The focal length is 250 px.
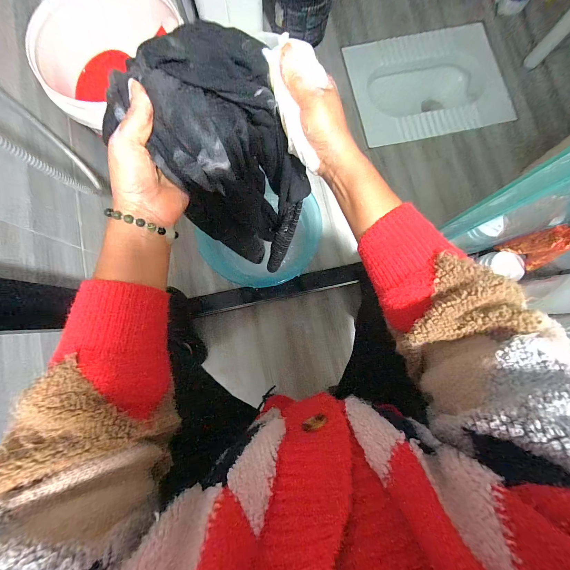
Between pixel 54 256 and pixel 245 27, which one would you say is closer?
pixel 54 256

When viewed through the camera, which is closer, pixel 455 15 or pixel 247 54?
pixel 247 54

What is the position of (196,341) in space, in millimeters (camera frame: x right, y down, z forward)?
(-251, 160, 723)

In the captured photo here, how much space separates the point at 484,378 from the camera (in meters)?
0.192

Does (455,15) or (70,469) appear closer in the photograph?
(70,469)

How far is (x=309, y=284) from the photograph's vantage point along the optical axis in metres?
0.797

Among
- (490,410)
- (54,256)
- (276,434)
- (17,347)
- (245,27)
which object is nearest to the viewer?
(490,410)

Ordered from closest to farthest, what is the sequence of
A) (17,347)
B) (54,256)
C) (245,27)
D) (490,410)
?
(490,410)
(17,347)
(54,256)
(245,27)

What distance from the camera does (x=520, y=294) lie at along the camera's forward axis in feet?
0.759

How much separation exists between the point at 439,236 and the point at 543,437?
18.2 centimetres

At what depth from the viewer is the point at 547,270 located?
75.7cm

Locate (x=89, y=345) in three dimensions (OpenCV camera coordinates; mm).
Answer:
(-163, 51, 212)

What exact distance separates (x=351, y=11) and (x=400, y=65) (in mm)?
280

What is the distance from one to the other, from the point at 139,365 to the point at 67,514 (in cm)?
10.2

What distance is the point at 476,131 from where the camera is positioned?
914mm

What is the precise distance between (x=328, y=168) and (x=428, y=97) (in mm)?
1126

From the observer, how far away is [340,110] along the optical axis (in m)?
0.259

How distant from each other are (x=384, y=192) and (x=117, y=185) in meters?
0.259

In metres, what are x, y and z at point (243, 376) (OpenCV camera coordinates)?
(-0.125, 0.273, 0.757)

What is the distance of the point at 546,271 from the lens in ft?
2.493

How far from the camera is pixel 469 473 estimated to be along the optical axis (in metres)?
0.156

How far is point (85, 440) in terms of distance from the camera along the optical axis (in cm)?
18.6

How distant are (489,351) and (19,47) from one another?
890mm
